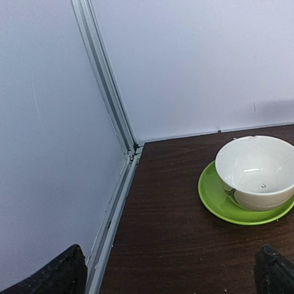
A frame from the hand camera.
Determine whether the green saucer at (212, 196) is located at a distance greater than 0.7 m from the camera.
No
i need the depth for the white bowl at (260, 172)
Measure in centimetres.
27.4 cm
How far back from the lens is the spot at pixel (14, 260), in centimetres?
17.1 cm
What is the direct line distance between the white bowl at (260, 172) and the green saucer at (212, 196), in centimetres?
8.3 cm
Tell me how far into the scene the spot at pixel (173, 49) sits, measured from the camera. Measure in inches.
15.7 in
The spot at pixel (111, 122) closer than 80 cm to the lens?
Yes
